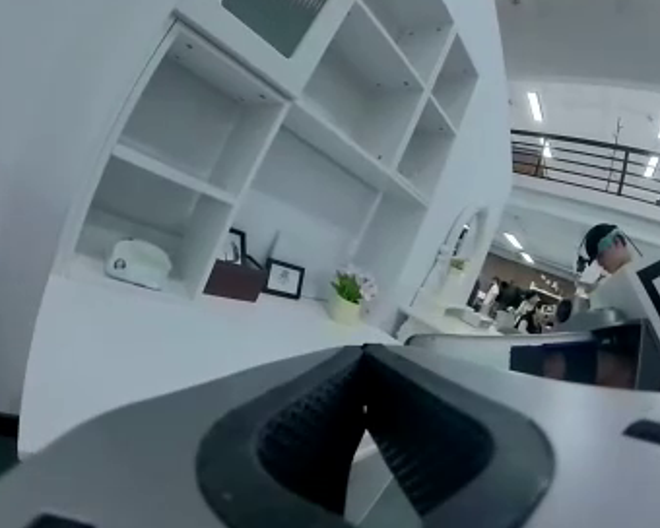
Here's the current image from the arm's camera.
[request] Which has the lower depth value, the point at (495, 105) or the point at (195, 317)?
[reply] the point at (195, 317)
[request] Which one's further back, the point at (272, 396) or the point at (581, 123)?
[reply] the point at (581, 123)
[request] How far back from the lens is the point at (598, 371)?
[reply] around 127 mm
